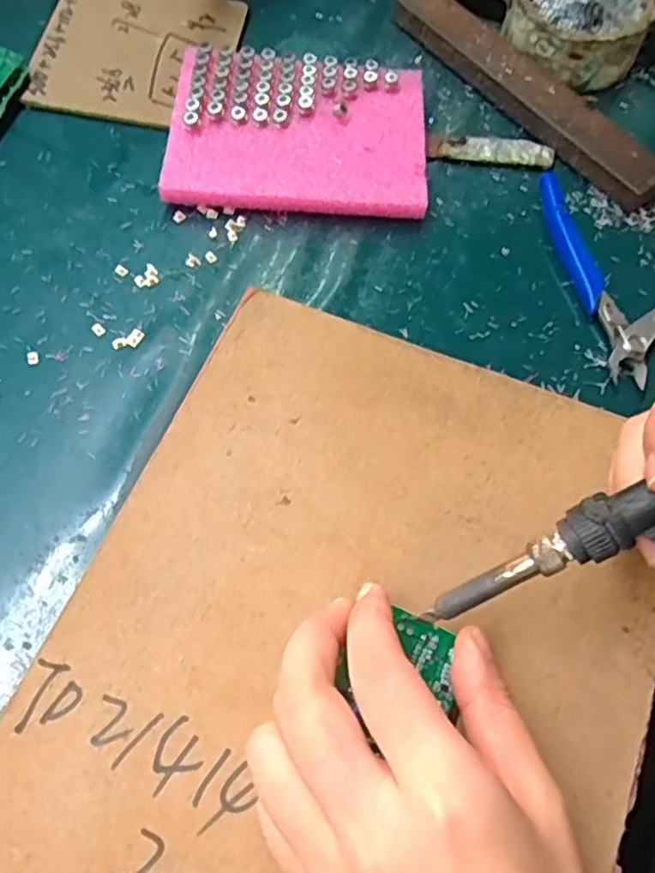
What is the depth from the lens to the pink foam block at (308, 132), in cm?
36.8
